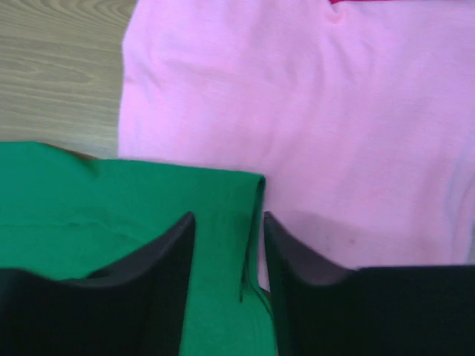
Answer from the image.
(1) Given that the green fabric located at (75,214) won't move, must the cloth located at (342,100) go left or right to reach it?
Solution: Left
(2) Quick check: if the gripper pushes 15 cm straight ahead, do the fingertips go beyond the green fabric located at (75,214)?
Solution: Yes
(3) To be placed on the cloth located at (342,100), does the green fabric located at (75,214) have to go down or up in the frame?
Solution: Up
